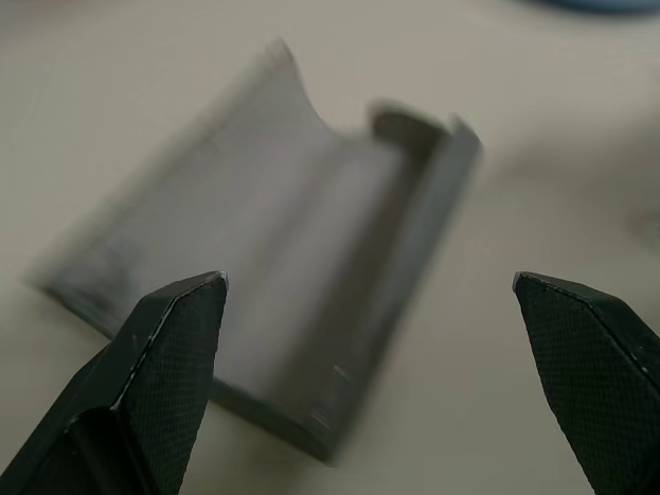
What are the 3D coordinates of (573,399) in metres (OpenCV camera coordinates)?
(0.046, 0.029, 0.078)

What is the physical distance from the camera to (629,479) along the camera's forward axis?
6.1 centimetres

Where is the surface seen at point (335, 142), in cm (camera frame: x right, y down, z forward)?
(0.3, -5.4, 21.8)

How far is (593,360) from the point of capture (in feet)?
0.233

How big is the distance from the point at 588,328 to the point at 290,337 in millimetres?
100

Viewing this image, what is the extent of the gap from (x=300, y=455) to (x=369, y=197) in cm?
11.9

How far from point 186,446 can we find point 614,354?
2.89 inches

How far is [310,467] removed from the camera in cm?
11.0

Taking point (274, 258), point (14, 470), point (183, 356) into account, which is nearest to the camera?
point (14, 470)

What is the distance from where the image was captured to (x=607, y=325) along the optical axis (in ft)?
0.224

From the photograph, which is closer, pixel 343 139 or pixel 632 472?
pixel 632 472

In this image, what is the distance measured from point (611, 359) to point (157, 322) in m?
0.073

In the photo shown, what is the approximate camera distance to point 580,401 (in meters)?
0.076

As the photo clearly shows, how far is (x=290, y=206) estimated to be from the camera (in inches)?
7.69

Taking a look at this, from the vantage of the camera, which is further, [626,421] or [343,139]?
[343,139]

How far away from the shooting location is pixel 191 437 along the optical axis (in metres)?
0.077

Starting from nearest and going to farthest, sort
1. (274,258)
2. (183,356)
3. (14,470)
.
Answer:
1. (14,470)
2. (183,356)
3. (274,258)

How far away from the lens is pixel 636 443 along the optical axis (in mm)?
61

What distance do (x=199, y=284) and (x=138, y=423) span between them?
3.2 cm

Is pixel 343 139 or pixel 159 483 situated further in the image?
pixel 343 139

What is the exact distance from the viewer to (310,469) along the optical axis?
110mm

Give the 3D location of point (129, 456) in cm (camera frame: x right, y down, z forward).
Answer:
(-2.8, 2.9, 5.9)

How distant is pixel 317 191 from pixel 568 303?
137 mm
